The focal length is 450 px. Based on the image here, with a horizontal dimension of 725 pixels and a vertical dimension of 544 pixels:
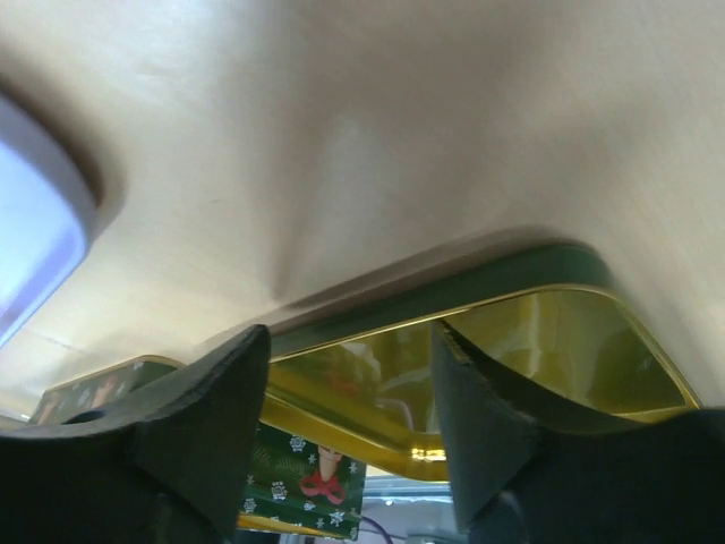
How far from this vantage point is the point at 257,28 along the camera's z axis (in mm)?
83

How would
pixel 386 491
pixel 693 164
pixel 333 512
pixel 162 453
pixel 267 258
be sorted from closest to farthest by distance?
pixel 162 453, pixel 693 164, pixel 267 258, pixel 333 512, pixel 386 491

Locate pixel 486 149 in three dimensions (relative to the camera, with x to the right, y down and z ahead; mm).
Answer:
(27, -28, 98)

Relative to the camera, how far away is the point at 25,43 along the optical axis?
0.091 meters

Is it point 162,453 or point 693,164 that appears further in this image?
point 693,164

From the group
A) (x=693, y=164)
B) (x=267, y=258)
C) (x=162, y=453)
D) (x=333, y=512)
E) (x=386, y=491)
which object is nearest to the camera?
(x=162, y=453)

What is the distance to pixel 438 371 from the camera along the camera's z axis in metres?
0.131

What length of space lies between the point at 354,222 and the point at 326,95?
1.50 inches

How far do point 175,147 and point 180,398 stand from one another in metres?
0.061

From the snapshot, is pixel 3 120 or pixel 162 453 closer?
pixel 162 453

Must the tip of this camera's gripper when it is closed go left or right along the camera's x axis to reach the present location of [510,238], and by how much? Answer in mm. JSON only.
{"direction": "right", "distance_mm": 44}

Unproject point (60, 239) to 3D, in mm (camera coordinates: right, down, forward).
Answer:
(-94, -11, 137)

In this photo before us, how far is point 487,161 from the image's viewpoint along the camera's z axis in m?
0.101

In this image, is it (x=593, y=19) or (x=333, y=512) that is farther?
(x=333, y=512)

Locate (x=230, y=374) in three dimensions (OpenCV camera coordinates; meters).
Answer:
(-0.032, 0.023, 0.105)

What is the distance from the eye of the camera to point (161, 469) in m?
0.070

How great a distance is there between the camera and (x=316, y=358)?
0.191 m

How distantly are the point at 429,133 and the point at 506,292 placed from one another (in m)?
0.045

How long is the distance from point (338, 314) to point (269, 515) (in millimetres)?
143

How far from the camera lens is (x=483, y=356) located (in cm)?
10.9

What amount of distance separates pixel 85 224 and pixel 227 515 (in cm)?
8.6

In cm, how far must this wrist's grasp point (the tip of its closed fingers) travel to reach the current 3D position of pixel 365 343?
2.5

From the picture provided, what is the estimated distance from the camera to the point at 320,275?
0.476 feet

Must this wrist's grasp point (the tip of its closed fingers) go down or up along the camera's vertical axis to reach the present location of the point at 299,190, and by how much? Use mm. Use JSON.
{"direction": "up", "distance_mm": 41}

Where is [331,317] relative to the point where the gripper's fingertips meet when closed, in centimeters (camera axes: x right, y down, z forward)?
(-0.7, -0.4, 1.1)

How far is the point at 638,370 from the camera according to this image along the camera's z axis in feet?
0.512

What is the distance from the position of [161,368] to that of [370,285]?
12.8 cm
